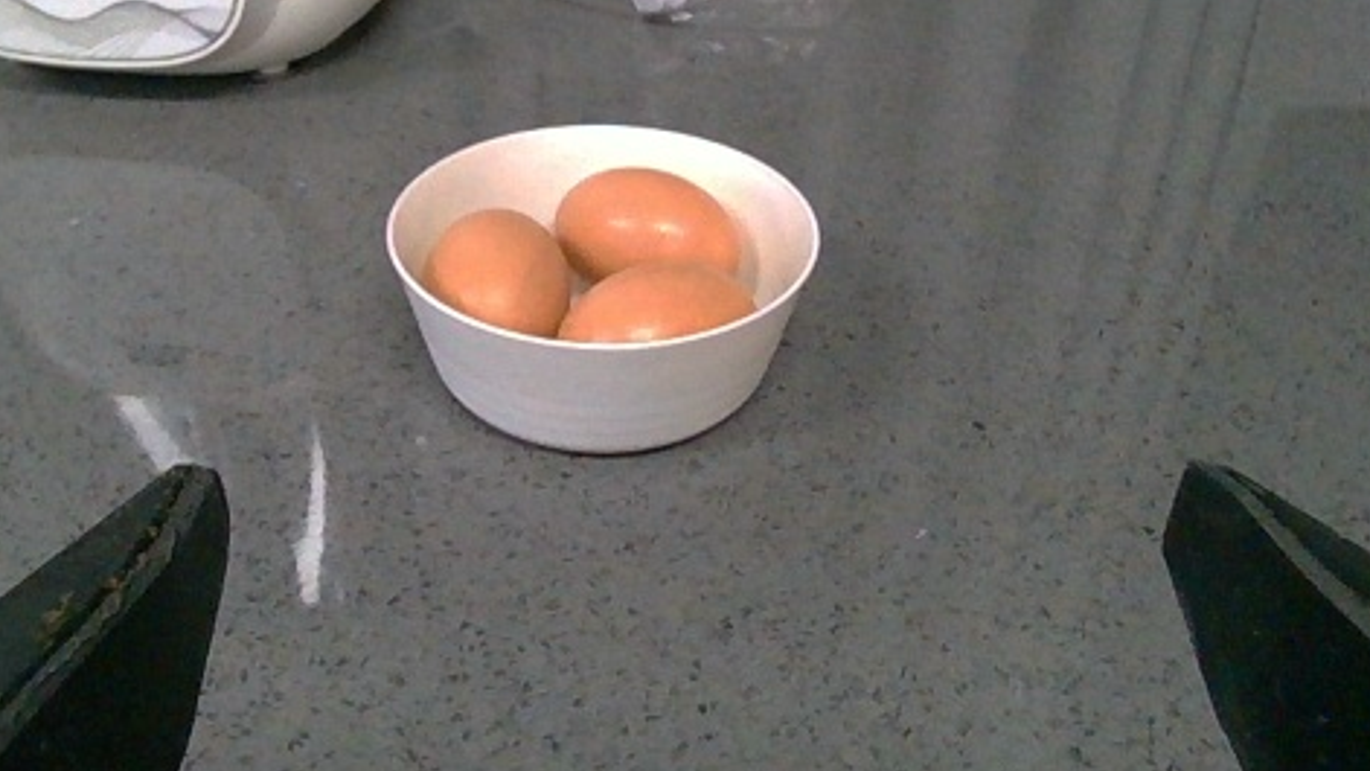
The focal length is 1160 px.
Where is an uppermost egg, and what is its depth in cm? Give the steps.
Location: (626, 216)
Opposite edges: (556, 226), (731, 218)
Size in pixels = √((731 − 556)² + (226 − 218)²) = 175 px
Physical size ≈ 5.2 cm
Distance = focal length × physical size / size in pixels = 1160 × 5.2 / 175 = 34.5 cm
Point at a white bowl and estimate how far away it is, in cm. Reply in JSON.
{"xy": [568, 397], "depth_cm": 28.6}
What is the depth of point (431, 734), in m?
0.237
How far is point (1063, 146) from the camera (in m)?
0.470
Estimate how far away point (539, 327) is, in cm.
30.7
